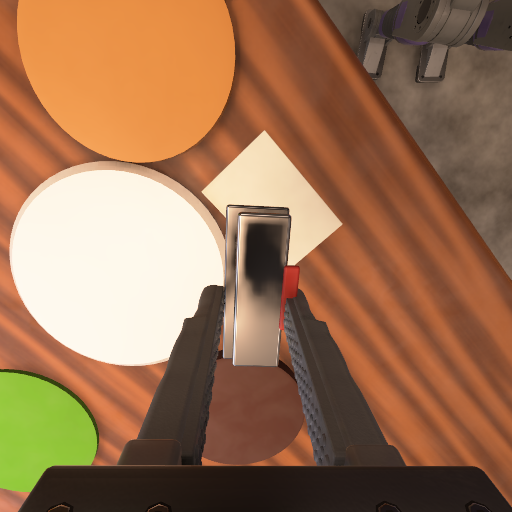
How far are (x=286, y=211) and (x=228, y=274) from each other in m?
0.045

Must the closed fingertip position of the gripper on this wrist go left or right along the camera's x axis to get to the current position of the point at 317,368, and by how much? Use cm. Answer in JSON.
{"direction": "right", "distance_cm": 2.2}

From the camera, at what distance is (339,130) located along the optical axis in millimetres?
302

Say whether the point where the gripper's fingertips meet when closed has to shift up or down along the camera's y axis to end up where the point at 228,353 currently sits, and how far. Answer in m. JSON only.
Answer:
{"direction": "down", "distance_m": 0.032}

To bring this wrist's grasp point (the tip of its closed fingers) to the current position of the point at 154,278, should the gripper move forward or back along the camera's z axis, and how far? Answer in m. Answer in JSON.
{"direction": "forward", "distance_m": 0.159}

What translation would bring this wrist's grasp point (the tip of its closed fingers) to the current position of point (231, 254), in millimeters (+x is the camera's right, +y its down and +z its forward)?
(-11, -25, -11)

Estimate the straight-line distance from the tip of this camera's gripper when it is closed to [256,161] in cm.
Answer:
18.5

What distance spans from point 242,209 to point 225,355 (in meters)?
0.085

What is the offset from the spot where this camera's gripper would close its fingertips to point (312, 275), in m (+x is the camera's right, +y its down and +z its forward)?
(0.068, -0.002, 0.180)

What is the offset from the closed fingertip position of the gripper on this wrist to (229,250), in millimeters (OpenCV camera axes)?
(-12, -27, -12)

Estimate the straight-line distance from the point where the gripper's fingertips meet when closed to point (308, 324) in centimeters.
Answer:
4.8

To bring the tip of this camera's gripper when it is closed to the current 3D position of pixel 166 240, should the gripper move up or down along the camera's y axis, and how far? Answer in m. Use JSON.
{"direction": "up", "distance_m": 0.041}

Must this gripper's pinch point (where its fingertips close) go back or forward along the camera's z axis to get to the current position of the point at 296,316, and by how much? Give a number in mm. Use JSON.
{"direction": "back", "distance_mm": 34}

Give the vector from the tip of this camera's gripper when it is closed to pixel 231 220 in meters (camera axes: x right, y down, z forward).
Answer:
(-0.011, -0.043, -0.017)

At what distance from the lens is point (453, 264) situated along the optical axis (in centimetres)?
34.9

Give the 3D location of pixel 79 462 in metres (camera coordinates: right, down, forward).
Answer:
(-0.240, 0.280, 0.404)

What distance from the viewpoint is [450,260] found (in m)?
0.347

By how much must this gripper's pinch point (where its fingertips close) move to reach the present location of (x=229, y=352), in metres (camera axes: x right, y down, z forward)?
(-0.014, 0.031, 0.006)

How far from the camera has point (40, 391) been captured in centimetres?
36.9
